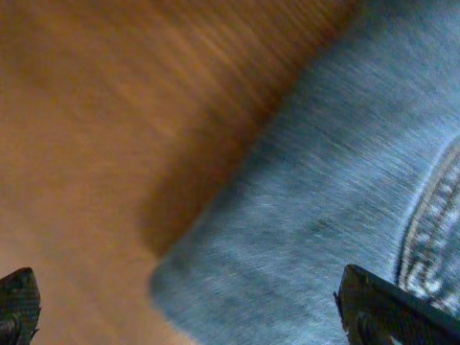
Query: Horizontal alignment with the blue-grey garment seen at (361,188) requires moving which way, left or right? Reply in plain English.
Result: For alignment with the blue-grey garment seen at (361,188), the direction of travel is right.
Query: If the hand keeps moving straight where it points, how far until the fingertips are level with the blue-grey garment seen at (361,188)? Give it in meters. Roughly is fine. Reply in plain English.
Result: The forward offset of the blue-grey garment seen at (361,188) from the gripper's fingertips along the gripper's axis is 0.04 m.
